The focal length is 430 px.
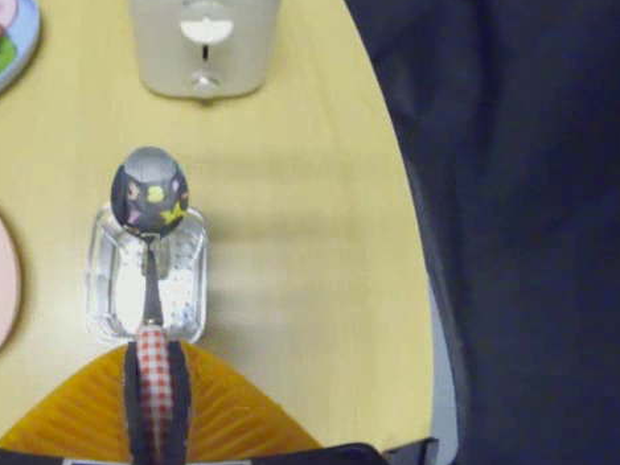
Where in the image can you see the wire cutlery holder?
[147,279]

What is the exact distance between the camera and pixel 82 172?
33.3 centimetres

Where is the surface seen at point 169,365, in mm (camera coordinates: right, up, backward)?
(-39, -48, -120)

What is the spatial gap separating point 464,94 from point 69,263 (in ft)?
2.581

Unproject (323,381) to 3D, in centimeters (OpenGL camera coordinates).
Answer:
(2.0, -14.2, -34.0)

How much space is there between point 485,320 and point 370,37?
0.768m

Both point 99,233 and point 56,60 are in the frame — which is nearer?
point 99,233

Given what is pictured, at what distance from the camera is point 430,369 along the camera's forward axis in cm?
36.8

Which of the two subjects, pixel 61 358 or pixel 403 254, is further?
pixel 403 254

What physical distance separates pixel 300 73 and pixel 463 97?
52.0 centimetres

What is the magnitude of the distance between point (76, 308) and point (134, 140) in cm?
18.1

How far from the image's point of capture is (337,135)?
408mm

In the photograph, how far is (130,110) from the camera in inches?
14.10

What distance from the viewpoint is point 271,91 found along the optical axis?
401 mm

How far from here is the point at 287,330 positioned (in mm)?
344

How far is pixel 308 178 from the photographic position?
1.272 ft

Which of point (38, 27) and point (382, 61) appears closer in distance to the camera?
point (38, 27)

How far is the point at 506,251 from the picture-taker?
2.643ft
